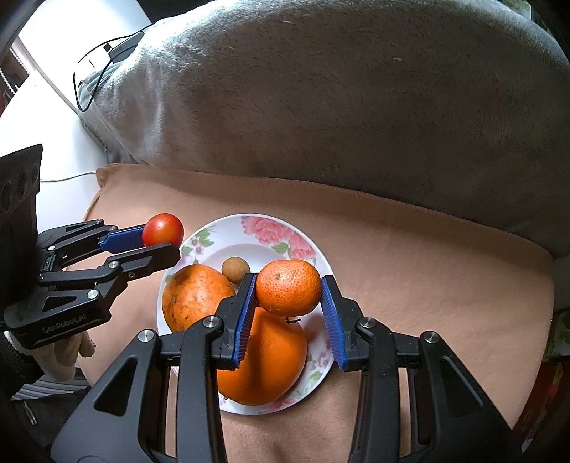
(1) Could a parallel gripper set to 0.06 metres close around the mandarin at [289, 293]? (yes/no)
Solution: Yes.
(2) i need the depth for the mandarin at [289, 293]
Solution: Roughly 10.1 centimetres from the viewpoint.
